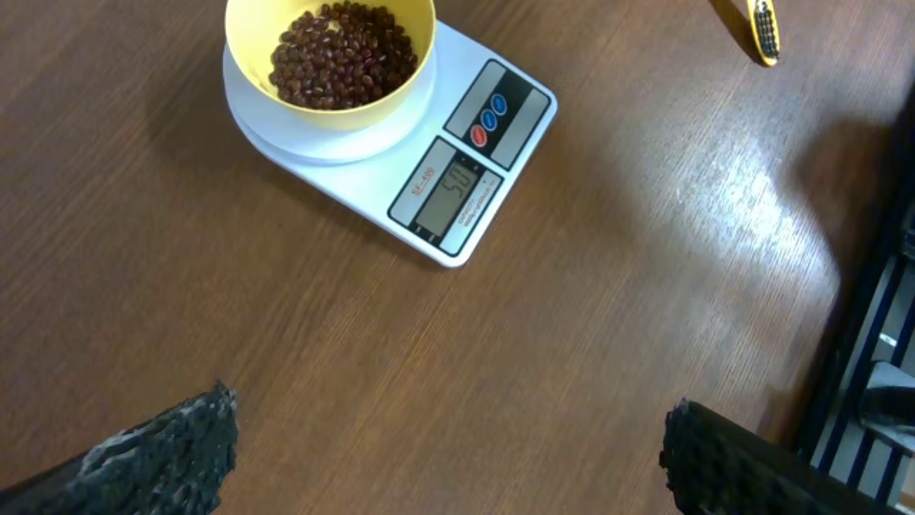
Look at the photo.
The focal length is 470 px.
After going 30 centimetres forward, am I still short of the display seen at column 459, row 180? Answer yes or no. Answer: no
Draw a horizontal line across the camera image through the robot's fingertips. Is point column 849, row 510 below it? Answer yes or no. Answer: yes
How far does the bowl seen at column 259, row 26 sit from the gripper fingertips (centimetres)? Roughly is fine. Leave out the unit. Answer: 29
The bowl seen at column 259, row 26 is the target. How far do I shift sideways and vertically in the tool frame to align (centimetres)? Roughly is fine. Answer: left 12, up 8
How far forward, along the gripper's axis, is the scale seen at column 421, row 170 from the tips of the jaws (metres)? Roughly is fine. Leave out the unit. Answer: 0.24
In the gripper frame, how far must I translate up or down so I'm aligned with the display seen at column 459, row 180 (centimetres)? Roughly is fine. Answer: down 2
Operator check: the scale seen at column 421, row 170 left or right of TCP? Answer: left
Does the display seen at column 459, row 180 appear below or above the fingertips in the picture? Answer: above
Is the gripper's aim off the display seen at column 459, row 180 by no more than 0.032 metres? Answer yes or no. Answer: yes
